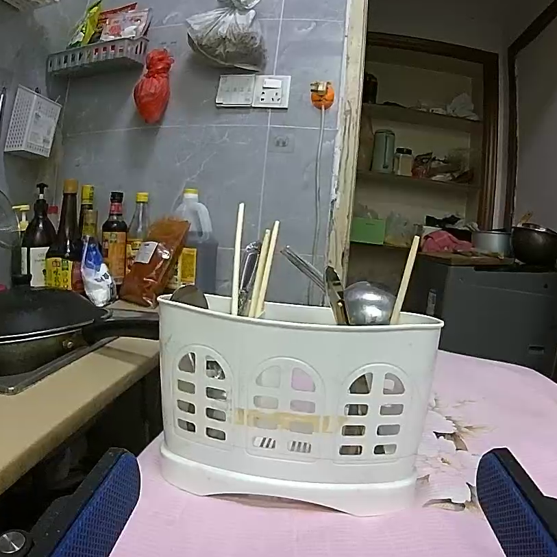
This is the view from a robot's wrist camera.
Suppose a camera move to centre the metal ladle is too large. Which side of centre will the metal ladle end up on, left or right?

left

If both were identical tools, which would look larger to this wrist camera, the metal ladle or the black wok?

the metal ladle

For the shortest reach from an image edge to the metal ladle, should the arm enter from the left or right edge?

right

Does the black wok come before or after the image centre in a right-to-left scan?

after

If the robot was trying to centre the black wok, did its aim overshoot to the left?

no

